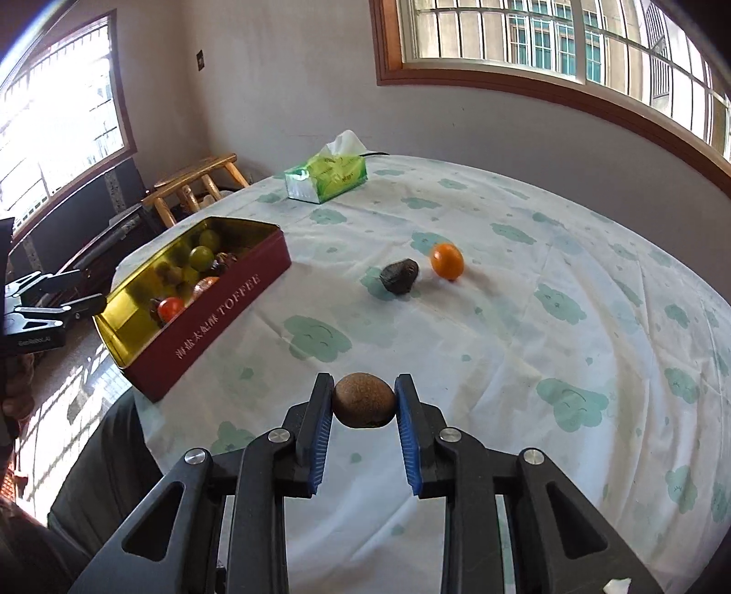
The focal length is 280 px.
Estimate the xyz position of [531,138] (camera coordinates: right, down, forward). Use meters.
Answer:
(0.534, -0.550, 0.655)

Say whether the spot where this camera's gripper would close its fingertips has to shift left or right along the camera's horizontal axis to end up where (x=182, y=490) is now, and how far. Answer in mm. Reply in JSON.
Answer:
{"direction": "left", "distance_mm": 51}

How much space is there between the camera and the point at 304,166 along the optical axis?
0.45 metres

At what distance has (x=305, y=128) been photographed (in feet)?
4.13

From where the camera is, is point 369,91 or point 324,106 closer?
point 369,91

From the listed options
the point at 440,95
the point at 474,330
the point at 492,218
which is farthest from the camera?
the point at 440,95

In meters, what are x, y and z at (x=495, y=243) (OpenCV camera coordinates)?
(0.172, -0.087, 0.334)

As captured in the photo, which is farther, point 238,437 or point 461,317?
point 461,317

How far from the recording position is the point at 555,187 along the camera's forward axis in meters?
0.70

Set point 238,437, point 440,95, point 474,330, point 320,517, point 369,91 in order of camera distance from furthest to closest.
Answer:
point 369,91
point 440,95
point 474,330
point 238,437
point 320,517

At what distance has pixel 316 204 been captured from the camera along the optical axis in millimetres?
459

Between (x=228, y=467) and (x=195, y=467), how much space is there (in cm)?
1.1

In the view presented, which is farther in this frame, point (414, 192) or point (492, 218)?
point (414, 192)

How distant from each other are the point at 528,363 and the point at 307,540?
213 mm

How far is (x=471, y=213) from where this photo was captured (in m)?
0.40

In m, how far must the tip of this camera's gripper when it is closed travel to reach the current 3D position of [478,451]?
0.07

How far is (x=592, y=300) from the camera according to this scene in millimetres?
244

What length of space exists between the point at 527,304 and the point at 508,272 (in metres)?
0.05

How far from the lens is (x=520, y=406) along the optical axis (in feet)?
0.59

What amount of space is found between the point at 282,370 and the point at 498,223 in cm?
35.5

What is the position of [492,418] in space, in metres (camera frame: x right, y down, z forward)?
(0.092, 0.078, 0.177)

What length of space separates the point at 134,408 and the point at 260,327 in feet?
0.55

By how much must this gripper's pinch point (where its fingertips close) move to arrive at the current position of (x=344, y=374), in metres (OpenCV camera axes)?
(-0.016, 0.014, 0.089)

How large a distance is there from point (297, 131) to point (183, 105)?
67.97 inches

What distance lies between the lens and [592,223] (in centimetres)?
37.6

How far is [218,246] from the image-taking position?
0.38m

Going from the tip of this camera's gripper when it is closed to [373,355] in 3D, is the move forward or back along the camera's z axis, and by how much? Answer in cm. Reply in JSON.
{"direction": "forward", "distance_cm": 10.0}
